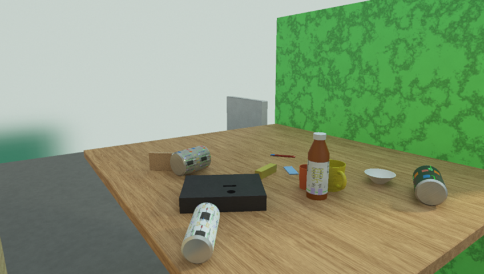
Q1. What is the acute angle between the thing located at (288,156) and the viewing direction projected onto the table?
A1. 74°

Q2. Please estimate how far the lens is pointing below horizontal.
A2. 13°

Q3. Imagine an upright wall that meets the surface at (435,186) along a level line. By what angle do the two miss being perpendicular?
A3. 90°

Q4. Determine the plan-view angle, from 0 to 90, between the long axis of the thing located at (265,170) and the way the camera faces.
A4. 36°

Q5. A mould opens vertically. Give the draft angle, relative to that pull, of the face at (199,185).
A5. 90°

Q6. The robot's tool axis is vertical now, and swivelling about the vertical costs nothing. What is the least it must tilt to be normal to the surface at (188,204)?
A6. 90°

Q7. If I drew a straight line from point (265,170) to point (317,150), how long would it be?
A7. 22 cm

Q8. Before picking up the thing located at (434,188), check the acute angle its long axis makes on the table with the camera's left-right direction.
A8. 65°

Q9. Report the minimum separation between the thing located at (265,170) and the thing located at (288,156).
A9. 16 cm

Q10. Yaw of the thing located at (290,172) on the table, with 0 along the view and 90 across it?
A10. 8°

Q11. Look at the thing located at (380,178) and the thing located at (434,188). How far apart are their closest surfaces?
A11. 4 cm

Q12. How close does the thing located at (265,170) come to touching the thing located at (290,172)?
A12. 3 cm

